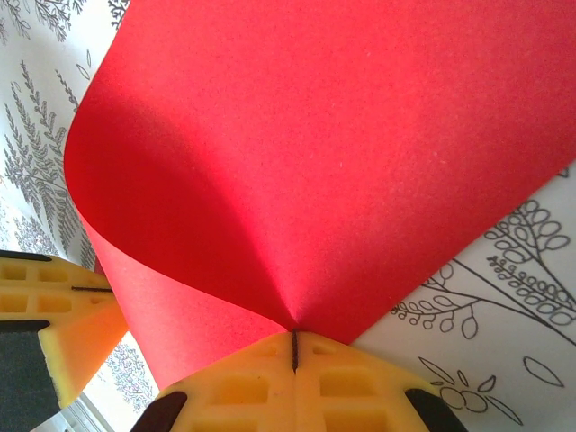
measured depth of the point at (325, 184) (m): 0.07
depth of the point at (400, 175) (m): 0.06
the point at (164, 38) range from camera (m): 0.08
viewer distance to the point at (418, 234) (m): 0.06
